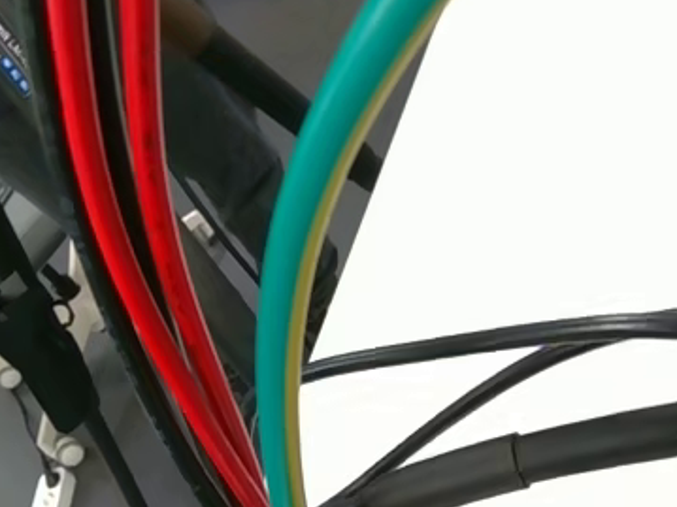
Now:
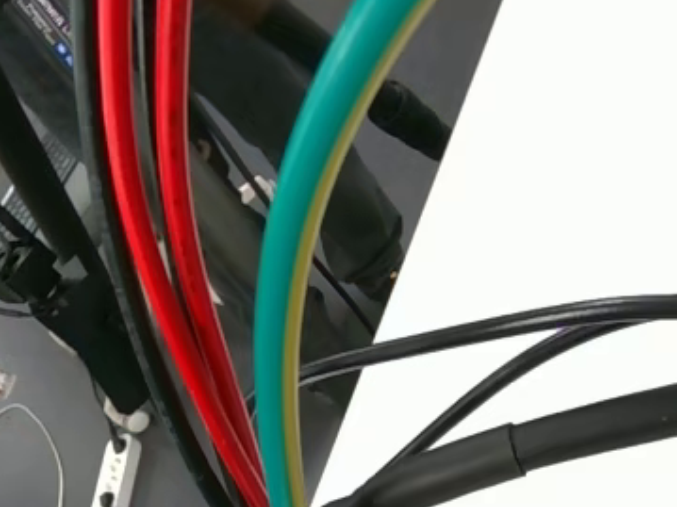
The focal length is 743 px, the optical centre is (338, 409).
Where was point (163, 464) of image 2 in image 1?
[98, 498]
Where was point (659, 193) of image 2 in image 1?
[584, 207]
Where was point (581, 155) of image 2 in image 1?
[512, 174]
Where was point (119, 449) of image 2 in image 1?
[53, 483]
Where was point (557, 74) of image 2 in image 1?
[487, 101]
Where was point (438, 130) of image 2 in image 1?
[374, 163]
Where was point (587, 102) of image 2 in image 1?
[516, 126]
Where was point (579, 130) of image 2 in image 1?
[510, 152]
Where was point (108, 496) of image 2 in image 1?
out of view
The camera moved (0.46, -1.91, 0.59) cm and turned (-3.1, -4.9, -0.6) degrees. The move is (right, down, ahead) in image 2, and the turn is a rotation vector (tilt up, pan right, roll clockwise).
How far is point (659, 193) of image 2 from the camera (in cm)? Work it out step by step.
Match in image 1: (584, 207)
Lens distortion: small
Corrected for the turn = (584, 207) rotated by (3.1, 4.9, 0.6) degrees = (664, 159)
Disparity in y = 159 − 193 = -34 px
Pixels from centre = 159 − 409 = -250 px
Depth = (focal length × move down − pixels from centre × move ahead) ÷ disparity = (743 × (-1.91) − (-250) × 0.59) ÷ (-34) = (-1419.13 − (-147.5)) ÷ (-34) = -1271.63 ÷ (-34) = 37.4 cm
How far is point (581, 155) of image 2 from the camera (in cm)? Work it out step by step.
Match in image 1: (512, 174)
Lens distortion: small
Corrected for the turn = (512, 174) rotated by (3.1, 4.9, 0.6) degrees = (587, 125)
Disparity in y = 125 − 155 = -30 px
Pixels from centre = 125 − 409 = -284 px
Depth = (focal length × move down − pixels from centre × move ahead) ÷ disparity = (743 × (-1.91) − (-284) × 0.59) ÷ (-30) = (-1419.13 − (-167.56)) ÷ (-30) = -1251.57 ÷ (-30) = 41.7 cm
